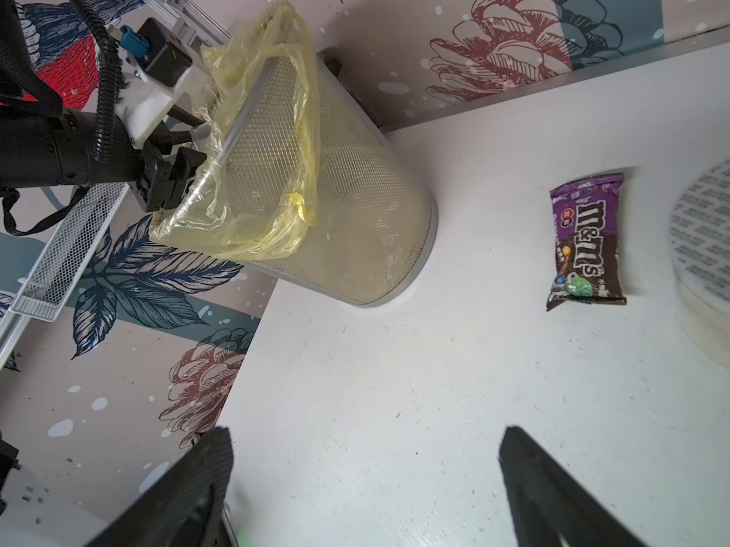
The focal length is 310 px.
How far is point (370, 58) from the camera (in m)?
0.540
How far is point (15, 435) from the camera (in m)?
0.537
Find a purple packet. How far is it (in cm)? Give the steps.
Position in the image: (584, 199)
Edge pixels: (583, 177), (586, 303)
Apparent size = √((586 − 583)² + (303 − 177)²) = 126 px
Actual size ≈ 12.2 cm
Distance = focal length × actual size ÷ apparent size = 310 × 12.2 ÷ 126 = 30.0 cm
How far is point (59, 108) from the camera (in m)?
0.253
